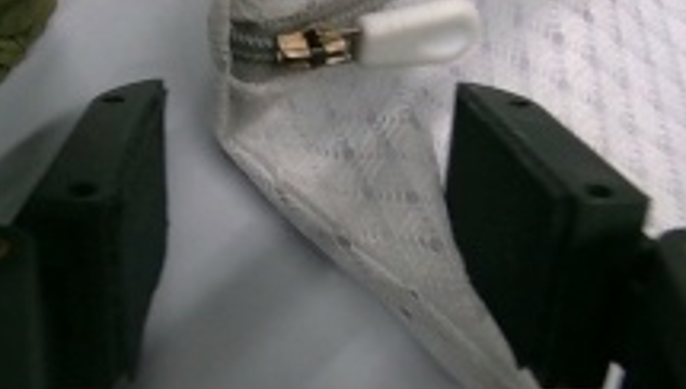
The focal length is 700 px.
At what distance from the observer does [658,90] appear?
130 mm

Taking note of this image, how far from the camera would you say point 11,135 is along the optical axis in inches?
4.03

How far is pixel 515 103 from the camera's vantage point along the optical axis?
9.4cm

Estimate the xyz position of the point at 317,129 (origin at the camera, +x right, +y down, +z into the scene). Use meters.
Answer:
(-0.004, -0.011, 0.110)

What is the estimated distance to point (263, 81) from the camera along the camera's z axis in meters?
0.103

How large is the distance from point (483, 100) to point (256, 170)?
0.119 ft

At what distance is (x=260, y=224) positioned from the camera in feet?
0.364

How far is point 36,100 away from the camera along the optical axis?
0.340 ft

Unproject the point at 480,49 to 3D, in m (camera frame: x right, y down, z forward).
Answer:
(0.022, -0.024, 0.114)

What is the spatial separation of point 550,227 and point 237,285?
0.173ft

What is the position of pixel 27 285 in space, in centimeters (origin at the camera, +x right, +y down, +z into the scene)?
(-2.8, 0.8, 6.0)

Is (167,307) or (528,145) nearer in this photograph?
(528,145)

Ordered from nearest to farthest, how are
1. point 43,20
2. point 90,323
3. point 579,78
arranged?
point 90,323 → point 43,20 → point 579,78

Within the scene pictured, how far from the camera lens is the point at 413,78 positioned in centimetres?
10.8

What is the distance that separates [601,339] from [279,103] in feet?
0.183

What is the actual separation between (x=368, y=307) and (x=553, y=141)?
0.044 m

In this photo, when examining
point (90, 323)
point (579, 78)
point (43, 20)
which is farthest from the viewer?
point (579, 78)

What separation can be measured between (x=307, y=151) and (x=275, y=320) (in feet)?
0.089

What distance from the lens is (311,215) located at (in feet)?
0.357

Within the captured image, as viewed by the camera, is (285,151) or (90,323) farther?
(285,151)

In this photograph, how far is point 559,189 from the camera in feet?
0.244

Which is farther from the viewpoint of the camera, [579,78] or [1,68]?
[579,78]
